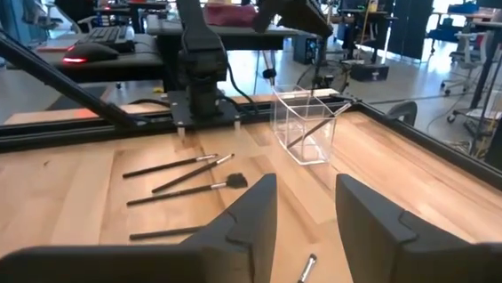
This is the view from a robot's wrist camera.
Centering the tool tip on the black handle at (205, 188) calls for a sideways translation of 4.4 inches to the left.
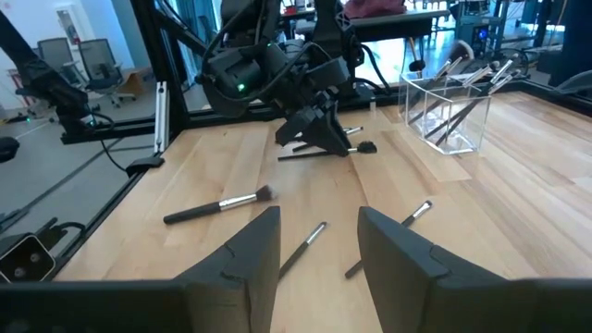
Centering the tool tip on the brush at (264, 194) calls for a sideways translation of 1.9 inches to the left.
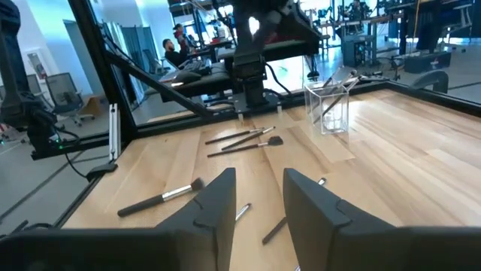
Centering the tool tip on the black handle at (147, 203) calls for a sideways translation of 5.8 inches to the left.
